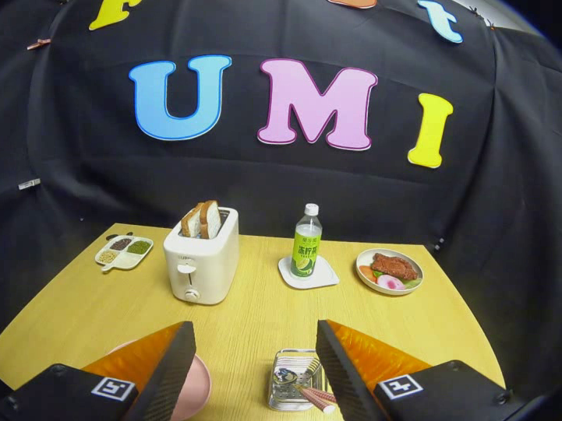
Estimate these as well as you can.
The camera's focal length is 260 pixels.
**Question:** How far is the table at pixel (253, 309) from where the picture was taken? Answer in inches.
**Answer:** That's 20.3 in.

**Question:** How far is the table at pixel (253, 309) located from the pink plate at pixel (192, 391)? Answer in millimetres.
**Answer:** Estimated: 255 mm.

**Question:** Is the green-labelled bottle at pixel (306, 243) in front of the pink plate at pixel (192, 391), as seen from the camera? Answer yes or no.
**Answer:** no

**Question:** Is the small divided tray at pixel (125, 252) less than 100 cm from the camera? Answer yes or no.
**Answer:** yes

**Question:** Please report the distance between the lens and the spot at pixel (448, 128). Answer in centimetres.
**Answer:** Depth: 75.5 cm.

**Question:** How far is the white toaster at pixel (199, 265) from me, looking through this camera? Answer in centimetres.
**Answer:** Around 46.5 cm.

